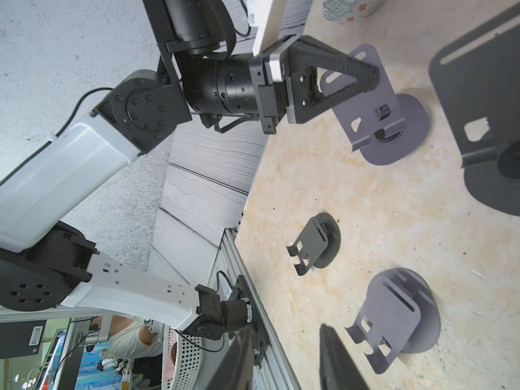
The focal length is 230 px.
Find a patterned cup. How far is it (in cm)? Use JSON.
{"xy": [350, 2], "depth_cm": 34.0}
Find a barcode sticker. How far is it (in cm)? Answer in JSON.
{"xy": [36, 334], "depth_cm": 70.9}
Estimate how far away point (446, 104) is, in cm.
16.2
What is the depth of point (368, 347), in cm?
28.6
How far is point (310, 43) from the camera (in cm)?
19.5
